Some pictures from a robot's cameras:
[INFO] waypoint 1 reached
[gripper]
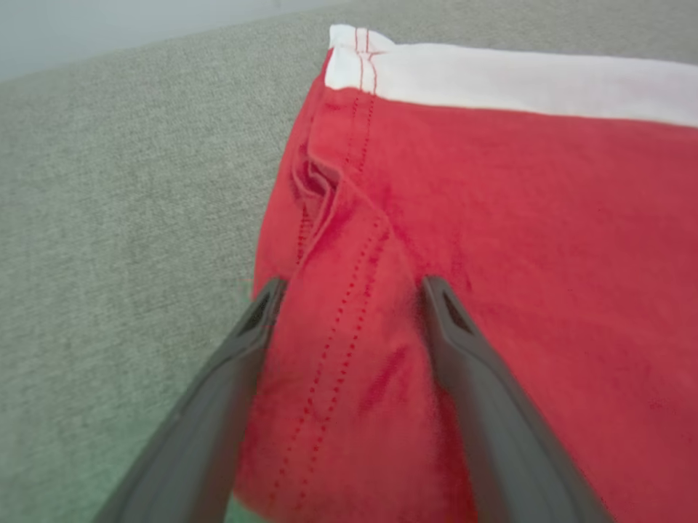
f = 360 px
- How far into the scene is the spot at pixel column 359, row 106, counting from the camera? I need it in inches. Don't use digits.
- Six inches
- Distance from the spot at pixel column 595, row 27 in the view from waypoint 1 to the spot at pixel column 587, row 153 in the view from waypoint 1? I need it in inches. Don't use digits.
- Five inches
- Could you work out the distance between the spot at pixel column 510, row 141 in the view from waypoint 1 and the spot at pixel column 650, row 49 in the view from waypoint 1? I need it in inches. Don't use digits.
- Five inches
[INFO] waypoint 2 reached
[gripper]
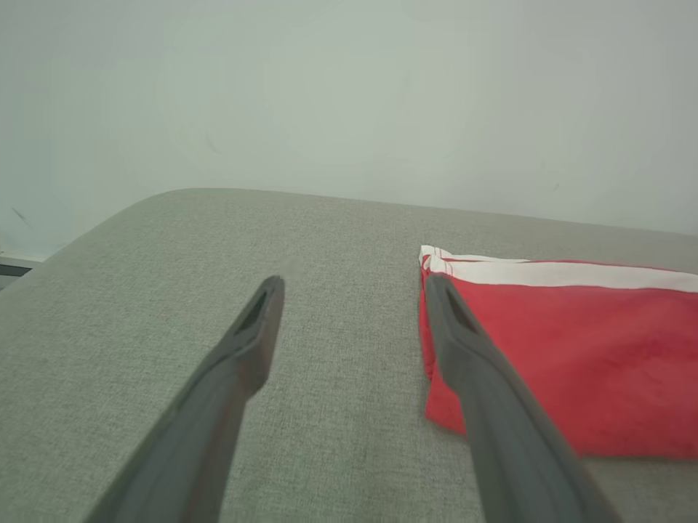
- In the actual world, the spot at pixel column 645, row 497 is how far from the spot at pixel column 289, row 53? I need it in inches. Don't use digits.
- Twenty-five inches
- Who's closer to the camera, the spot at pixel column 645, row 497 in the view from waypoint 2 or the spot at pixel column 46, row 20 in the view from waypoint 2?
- The spot at pixel column 645, row 497 in the view from waypoint 2
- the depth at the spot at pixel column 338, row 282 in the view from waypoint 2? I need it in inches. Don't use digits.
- Twelve inches
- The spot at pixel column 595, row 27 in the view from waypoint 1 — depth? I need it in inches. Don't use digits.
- Eight inches
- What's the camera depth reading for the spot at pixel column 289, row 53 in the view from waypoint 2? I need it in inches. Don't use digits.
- Twenty-two inches
